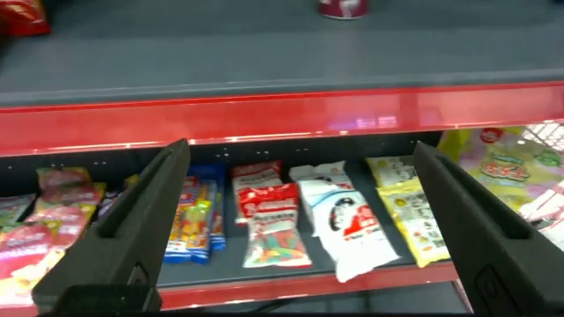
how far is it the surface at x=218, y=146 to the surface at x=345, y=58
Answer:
43.4 cm
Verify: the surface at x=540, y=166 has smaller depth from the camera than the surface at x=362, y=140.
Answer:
Yes
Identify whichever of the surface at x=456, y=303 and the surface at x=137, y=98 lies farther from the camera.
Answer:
The surface at x=456, y=303
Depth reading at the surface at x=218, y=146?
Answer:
66.5 cm
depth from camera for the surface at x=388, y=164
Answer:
71.8 cm
